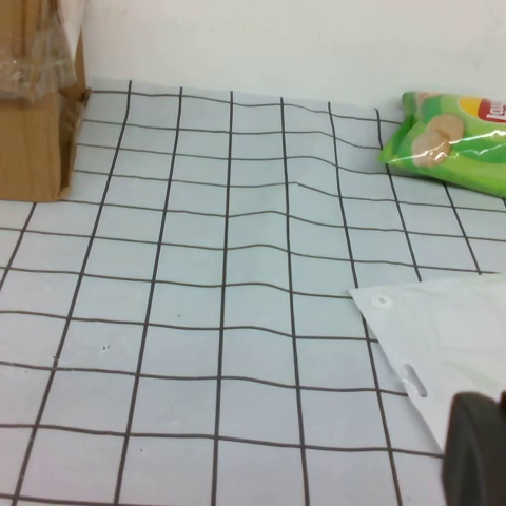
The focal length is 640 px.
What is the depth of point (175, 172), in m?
0.476
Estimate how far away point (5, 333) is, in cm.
34.9
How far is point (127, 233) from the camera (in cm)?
42.0
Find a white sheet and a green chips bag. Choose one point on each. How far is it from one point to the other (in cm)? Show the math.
White sheet: pixel (495, 338), depth ≈ 40.7 cm
Green chips bag: pixel (490, 143), depth ≈ 50.4 cm
Difference in the image plane ≈ 14.6 cm
Depth difference = 50.4 - 40.7 = 9.7 cm
Straight-line distance = sqrt(difference in the image plane^2 + depth difference^2) = sqrt(14.6^2 + 9.7^2) = 17.5 cm
